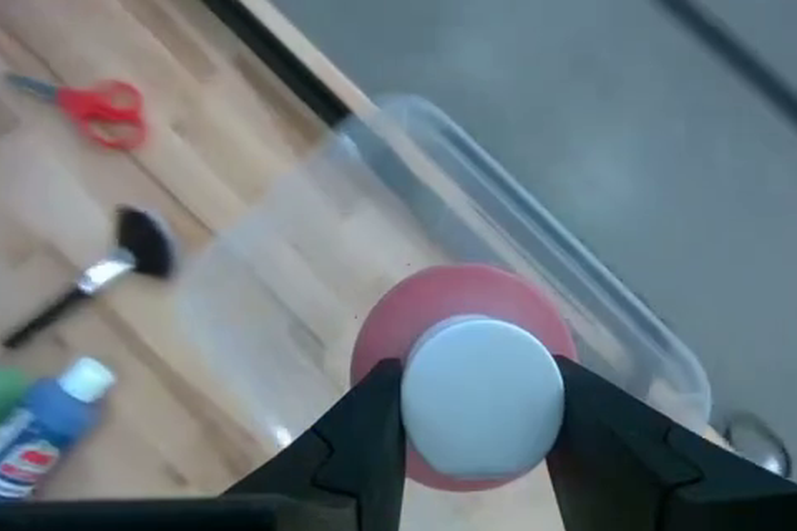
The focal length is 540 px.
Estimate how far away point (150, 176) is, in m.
0.448
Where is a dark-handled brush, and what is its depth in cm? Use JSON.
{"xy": [143, 254], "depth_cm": 43.0}
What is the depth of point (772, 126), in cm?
143.2
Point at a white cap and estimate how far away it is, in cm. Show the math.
Position in the image: (88, 379)
Opposite edges: (71, 365), (101, 395)
Size in pixels = √((101 − 71)² + (395 − 365)²) = 42 px
Physical size ≈ 3.0 cm
Depth = focal length × physical size / size in pixels = 540 × 3.0 / 42 = 38.6 cm
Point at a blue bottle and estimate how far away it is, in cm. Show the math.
Position in the image: (22, 448)
Opposite edges: (6, 421), (54, 466)
Size in pixels = √((54 − 6)² + (466 − 421)²) = 66 px
Physical size ≈ 4.4 cm
Depth = focal length × physical size / size in pixels = 540 × 4.4 / 66 = 36.0 cm
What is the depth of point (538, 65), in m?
1.426
